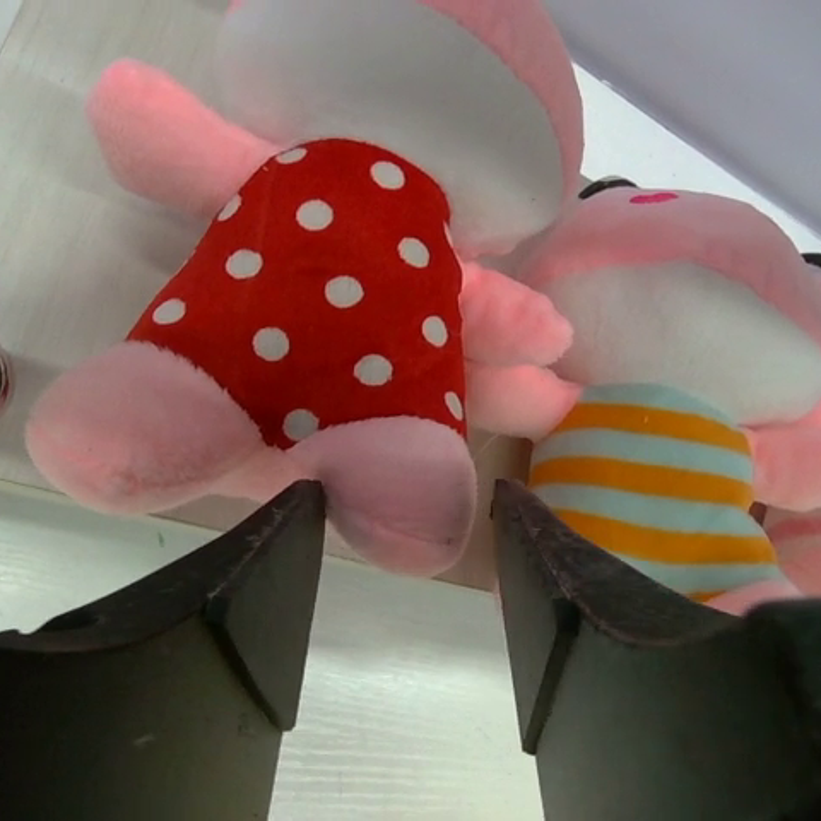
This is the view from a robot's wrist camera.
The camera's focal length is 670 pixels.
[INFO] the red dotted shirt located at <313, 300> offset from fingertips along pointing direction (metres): 0.034
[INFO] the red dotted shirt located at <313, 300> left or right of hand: left
